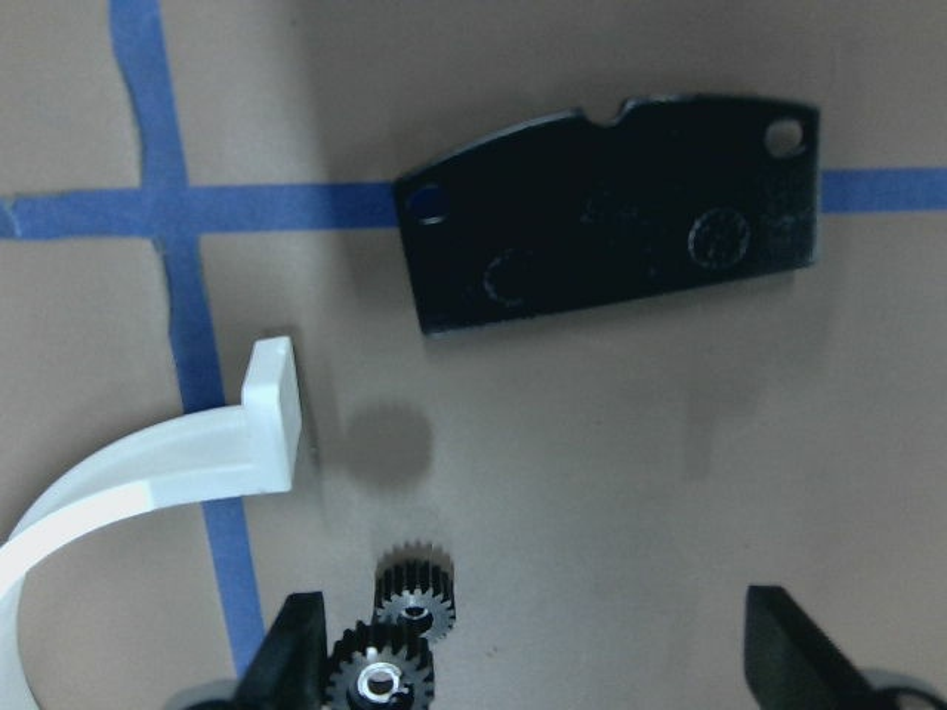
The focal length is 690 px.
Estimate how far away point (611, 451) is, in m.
0.18
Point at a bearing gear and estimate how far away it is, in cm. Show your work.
Pixel: (412, 590)
Edge pixels: (377, 579), (454, 613)
Size in the image = sqrt((454 - 377)**2 + (613 - 579)**2) = 84 px
Actual size ~ 2.2 cm
Distance from the camera = focal length * actual size / size in the image = 690 * 2.2 / 84 = 18.1 cm
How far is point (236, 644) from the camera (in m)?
0.19
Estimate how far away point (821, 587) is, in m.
0.20
